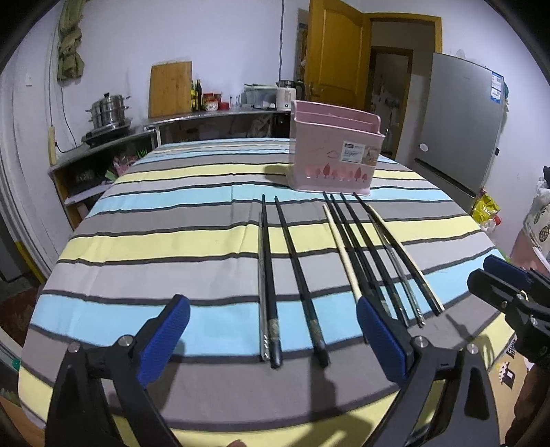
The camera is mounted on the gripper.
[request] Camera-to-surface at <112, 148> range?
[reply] 93.2 cm
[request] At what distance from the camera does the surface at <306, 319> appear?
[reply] 15.9 cm
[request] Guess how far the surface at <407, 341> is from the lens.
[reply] 6.5 cm
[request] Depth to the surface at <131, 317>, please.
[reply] 14.2 cm
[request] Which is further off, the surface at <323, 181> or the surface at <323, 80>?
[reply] The surface at <323, 80>
